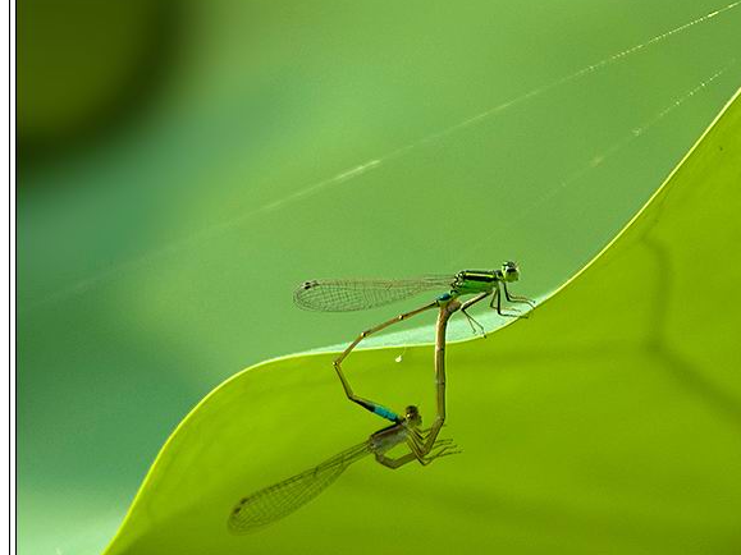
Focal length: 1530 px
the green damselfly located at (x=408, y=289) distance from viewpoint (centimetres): 17
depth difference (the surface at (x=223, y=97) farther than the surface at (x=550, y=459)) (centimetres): 9
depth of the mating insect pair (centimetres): 14
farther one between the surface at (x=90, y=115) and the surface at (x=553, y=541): surface at (x=90, y=115)
